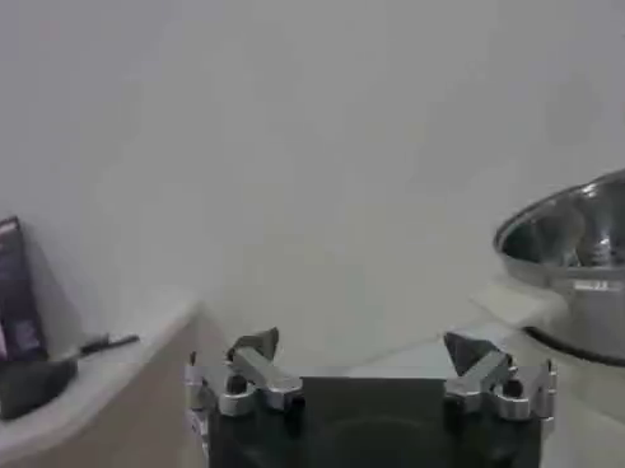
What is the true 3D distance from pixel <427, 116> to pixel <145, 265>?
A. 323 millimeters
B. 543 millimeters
B
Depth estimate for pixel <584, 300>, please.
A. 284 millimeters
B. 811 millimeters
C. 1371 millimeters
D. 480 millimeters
A
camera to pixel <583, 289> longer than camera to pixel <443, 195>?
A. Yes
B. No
B
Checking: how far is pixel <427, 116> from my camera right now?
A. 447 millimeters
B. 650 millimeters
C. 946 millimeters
B
